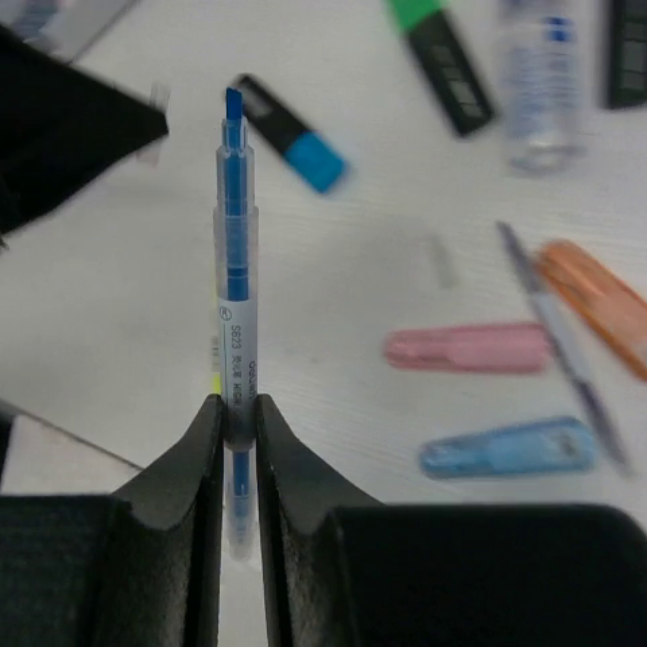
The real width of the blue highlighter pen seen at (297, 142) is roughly 2.3 centimeters.
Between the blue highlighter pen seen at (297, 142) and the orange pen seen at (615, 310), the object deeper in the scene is the blue highlighter pen.
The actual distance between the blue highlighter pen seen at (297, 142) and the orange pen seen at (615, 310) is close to 20.2 centimeters.
